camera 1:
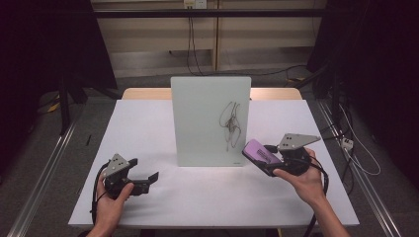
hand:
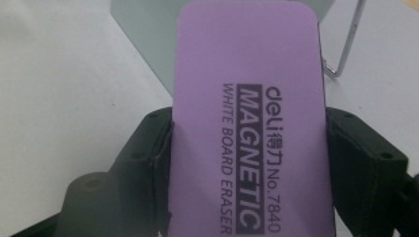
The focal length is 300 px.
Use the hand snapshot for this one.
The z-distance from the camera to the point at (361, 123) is 8.5 centimeters.
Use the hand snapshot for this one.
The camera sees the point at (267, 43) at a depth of 9.5 centimeters.
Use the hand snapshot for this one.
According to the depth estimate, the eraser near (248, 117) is 9.0 centimeters from the camera.
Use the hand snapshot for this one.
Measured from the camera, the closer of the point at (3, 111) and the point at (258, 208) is the point at (258, 208).
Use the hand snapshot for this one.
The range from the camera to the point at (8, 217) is 19.0 centimeters.
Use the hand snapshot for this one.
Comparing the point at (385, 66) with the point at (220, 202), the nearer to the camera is the point at (220, 202).
